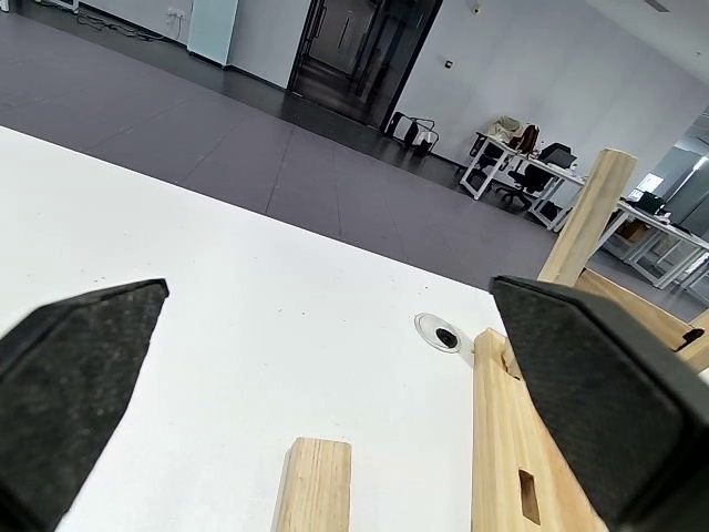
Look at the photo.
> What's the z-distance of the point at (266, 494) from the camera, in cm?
Approximately 19.2 cm.
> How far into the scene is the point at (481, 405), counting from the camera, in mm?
Approximately 315 mm.
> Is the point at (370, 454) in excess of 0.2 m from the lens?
Yep.
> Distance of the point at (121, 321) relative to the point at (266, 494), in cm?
Approximately 16.2 cm.
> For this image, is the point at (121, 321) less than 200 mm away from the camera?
Yep.
